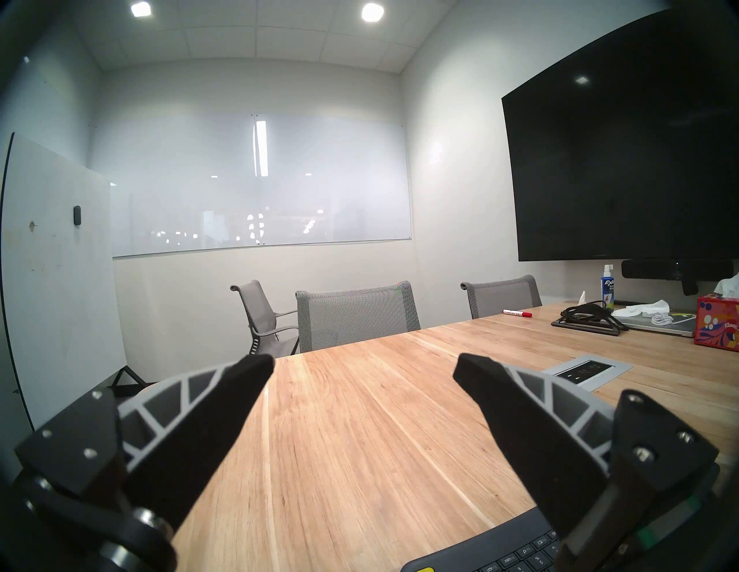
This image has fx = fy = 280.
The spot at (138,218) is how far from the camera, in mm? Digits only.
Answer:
2141
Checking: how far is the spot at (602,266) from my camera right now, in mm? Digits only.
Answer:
1203
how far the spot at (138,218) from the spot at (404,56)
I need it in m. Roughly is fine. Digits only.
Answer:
2.92
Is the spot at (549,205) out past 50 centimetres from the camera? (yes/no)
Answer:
yes
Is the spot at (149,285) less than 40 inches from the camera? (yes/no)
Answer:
no
